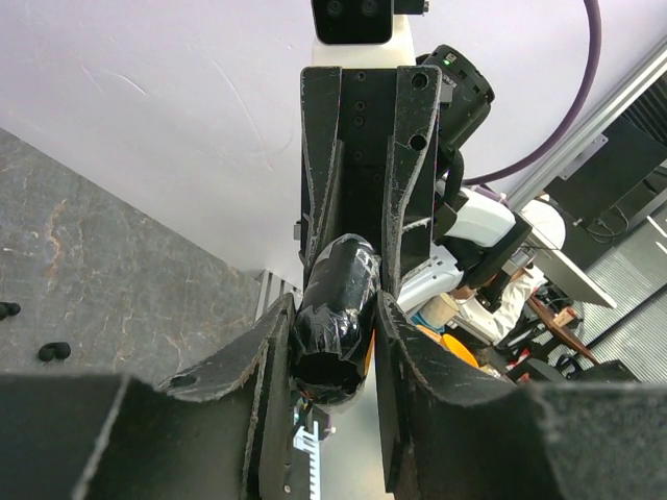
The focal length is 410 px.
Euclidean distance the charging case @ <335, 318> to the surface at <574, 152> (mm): 772
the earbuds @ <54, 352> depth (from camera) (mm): 412
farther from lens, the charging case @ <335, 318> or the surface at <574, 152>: surface at <574, 152>
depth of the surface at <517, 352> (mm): 3617
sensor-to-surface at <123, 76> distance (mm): 642
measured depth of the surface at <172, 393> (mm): 65
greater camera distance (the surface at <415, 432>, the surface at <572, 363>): surface at <572, 363>
